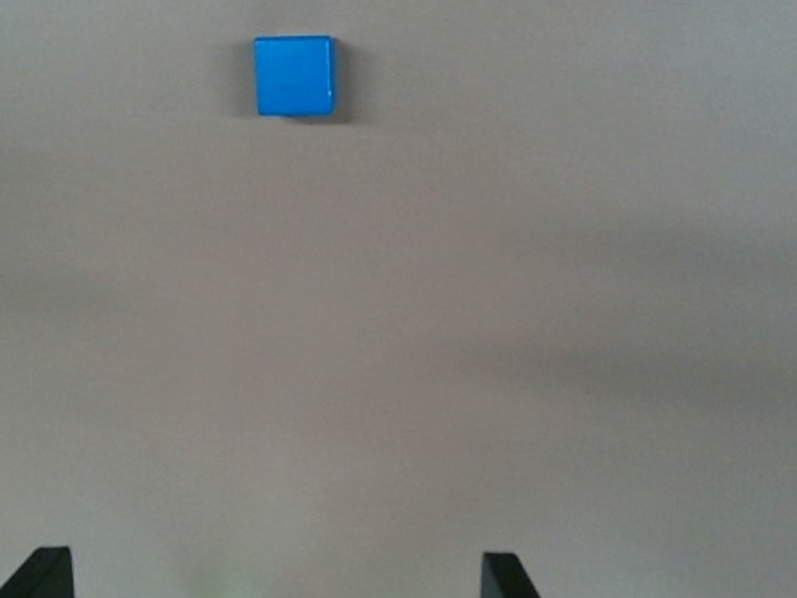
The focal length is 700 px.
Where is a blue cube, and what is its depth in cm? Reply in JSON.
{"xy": [296, 74], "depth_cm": 45.5}
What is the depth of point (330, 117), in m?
0.509
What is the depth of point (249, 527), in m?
0.652
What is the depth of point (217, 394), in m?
0.602
